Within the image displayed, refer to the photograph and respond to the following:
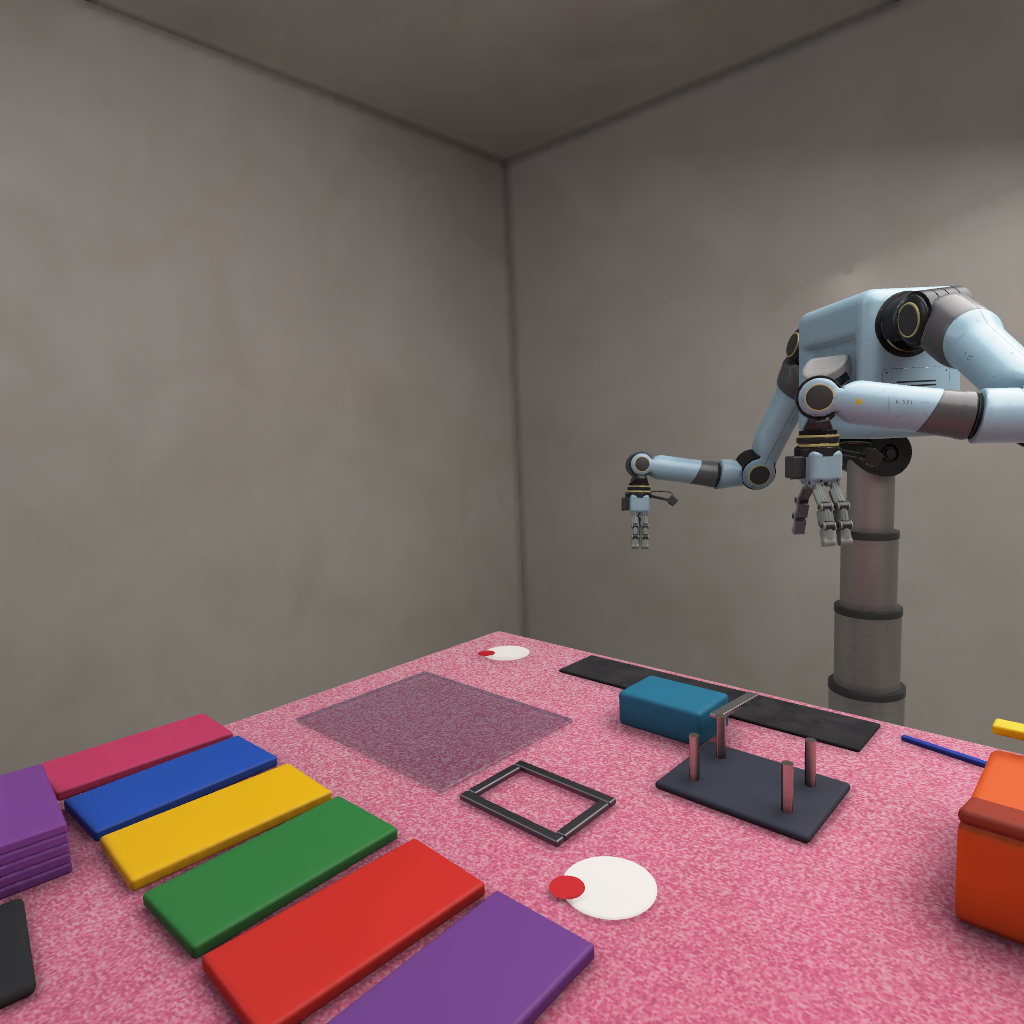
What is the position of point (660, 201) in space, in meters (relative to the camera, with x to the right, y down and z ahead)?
(0.627, -1.310, 2.860)

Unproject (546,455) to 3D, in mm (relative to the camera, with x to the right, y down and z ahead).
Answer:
(175, -287, 3439)

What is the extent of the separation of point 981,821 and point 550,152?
3.307m

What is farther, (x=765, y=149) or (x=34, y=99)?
(x=765, y=149)

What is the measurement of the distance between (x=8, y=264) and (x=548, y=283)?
7.079 feet

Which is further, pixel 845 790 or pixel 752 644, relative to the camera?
pixel 752 644

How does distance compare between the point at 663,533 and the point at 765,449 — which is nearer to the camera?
the point at 765,449

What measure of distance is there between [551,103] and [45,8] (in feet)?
5.755

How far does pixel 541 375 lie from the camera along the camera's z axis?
11.165ft

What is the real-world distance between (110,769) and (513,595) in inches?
109.41

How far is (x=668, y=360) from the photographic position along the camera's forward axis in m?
2.917

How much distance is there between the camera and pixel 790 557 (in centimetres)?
265.5

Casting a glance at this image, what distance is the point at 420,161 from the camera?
9.885ft

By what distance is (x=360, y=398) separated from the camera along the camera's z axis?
284.5 cm

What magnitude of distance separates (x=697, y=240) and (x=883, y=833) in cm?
254.4

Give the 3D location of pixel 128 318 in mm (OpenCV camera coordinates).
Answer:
(-1236, -624, 2185)

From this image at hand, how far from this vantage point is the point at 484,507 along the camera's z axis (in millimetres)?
3418

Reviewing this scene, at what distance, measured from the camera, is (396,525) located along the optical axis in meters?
3.017

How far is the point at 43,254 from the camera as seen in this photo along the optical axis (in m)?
2.009

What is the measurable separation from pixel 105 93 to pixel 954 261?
2.737 metres

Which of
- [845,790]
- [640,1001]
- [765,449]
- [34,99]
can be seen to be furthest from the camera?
[34,99]

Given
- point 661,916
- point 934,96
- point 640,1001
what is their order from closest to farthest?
point 640,1001, point 661,916, point 934,96

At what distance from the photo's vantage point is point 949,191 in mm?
2176
